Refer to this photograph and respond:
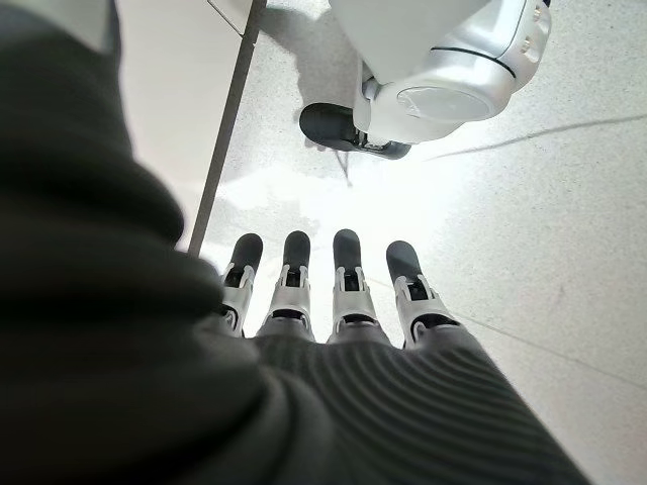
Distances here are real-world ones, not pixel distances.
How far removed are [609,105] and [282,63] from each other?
469 millimetres

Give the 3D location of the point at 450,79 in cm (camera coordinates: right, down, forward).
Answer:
(9.0, -9.7, 17.5)

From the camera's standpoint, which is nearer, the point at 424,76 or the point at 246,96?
the point at 424,76

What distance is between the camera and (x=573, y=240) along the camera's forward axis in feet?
1.412

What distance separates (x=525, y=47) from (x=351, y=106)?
33.1cm

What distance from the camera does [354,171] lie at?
0.493 metres

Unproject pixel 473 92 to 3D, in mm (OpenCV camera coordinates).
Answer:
(105, -91, 178)

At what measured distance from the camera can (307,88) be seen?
18.92 inches

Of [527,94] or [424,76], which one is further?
[527,94]

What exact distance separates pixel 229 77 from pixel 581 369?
68.0 centimetres

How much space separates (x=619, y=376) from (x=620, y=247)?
204 mm

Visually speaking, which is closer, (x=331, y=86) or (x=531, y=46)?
(x=531, y=46)

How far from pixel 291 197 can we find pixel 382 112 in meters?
0.281

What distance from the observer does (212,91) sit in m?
0.394

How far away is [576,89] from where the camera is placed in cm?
40.8

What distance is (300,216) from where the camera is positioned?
52.0 centimetres

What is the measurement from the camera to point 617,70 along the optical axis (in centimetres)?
39.3

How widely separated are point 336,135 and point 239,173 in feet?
0.574

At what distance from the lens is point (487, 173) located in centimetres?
44.7

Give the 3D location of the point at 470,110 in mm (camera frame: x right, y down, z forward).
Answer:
(115, -89, 199)

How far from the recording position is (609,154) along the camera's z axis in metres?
0.408
